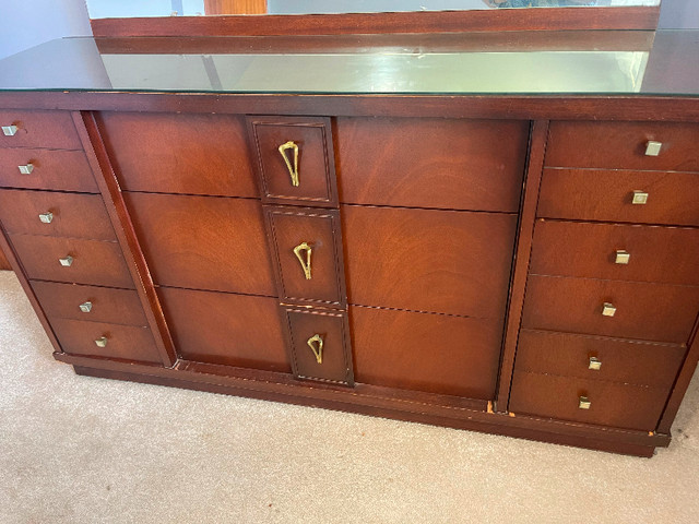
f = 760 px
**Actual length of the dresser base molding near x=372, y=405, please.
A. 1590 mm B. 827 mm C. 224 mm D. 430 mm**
A

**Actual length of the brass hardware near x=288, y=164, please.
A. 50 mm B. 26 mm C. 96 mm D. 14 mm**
C

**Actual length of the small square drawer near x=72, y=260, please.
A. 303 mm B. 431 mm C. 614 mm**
A

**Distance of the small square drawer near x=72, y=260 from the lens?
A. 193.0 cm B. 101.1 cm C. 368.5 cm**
A

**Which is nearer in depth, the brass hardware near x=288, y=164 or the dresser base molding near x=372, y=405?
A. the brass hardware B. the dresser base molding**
A

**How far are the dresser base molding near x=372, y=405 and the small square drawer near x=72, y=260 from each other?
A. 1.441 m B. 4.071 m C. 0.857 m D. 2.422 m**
C

